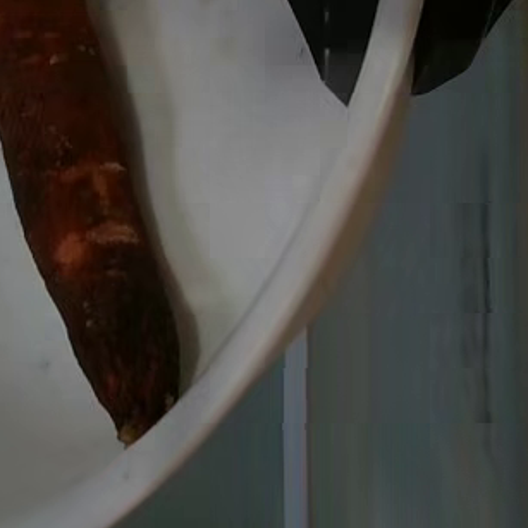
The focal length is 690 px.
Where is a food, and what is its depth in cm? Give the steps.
Position in the image: (61, 178)
Endpoints: (11, 183), (126, 147)
Apparent size = √((126 - 11)² + (183 - 147)²) = 121 px
Real size ≈ 2.2 cm
Depth = focal length × real size / apparent size = 690 × 2.2 / 121 = 12.5 cm
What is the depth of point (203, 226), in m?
0.12
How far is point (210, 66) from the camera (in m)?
0.13
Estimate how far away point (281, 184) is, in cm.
11.7
